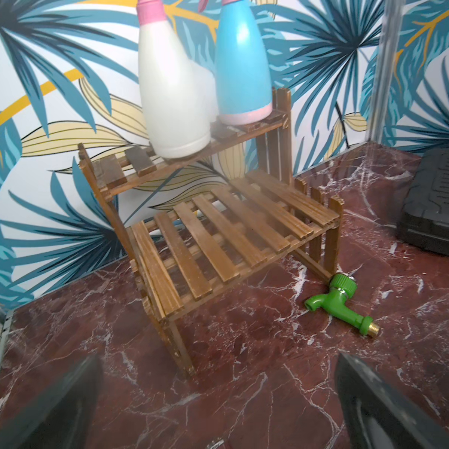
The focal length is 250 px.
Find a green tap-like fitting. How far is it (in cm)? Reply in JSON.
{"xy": [336, 302], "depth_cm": 40.9}
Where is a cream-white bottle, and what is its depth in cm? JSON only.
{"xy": [169, 89], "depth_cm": 28.6}
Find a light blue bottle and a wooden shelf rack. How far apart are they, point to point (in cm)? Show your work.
Light blue bottle: pixel (241, 62), depth ≈ 33.3 cm
Wooden shelf rack: pixel (228, 241), depth ≈ 38.2 cm
Gap in the image plane ≈ 22.7 cm
Depth gap = 38.2 - 33.3 = 4.9 cm
Straight-line distance = √(gap in the image plane² + depth gap²) = √(22.7² + 4.9²) = 23.2 cm
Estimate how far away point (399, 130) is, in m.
0.82
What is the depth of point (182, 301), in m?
0.32
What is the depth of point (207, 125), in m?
0.33
